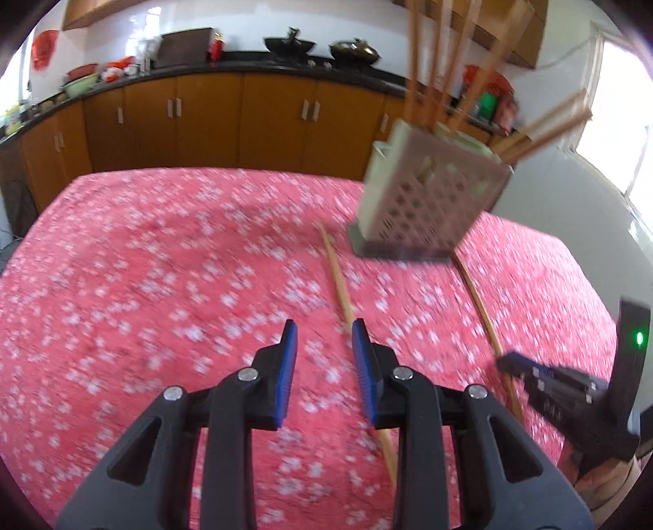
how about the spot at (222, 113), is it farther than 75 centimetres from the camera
Yes

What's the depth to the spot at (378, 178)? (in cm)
21.0 centimetres

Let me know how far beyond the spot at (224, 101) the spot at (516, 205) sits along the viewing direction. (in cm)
41.5 centimetres

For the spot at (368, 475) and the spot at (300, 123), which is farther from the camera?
The spot at (300, 123)

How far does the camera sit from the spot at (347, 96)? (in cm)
108.1 centimetres

